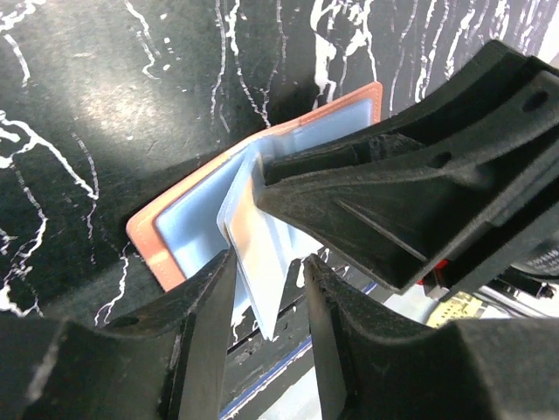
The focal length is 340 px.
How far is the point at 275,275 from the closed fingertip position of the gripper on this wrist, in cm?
4.8

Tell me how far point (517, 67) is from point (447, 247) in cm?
7.8

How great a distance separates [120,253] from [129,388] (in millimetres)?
105

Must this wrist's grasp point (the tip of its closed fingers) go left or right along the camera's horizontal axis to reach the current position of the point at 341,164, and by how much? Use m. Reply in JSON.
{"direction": "right", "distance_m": 0.036}

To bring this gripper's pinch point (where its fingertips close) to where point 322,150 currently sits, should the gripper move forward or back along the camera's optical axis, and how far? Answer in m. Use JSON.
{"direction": "forward", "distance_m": 0.023}

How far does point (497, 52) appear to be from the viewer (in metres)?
0.139

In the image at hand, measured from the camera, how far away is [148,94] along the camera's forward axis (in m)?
0.127

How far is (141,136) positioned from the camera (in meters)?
0.132

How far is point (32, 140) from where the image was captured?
0.107m

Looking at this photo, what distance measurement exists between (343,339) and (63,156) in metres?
0.107

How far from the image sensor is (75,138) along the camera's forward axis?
116mm

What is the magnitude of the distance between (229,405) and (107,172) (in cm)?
23.0

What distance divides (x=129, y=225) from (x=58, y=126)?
47 millimetres

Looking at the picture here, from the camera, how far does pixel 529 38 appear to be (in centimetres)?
45.1

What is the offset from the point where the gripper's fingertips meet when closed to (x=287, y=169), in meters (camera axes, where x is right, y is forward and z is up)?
(0.009, 0.029, 0.041)

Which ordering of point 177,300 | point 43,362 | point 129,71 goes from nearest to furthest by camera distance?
point 43,362
point 177,300
point 129,71

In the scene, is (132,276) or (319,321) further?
(132,276)

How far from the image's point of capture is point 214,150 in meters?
0.160

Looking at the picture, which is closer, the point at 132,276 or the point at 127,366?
the point at 127,366

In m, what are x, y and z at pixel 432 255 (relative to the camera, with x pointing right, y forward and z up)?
(0.067, 0.143, -0.018)

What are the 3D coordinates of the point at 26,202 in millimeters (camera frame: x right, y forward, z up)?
(-82, 113, 3)

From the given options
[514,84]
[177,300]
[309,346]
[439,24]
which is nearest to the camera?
[177,300]

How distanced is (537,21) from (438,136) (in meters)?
0.453

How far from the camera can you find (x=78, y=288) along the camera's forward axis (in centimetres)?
13.9

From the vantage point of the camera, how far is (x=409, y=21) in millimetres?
231

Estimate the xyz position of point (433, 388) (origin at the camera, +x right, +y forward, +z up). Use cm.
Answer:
(1.8, 3.7, -1.9)

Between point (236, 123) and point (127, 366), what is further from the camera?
point (236, 123)
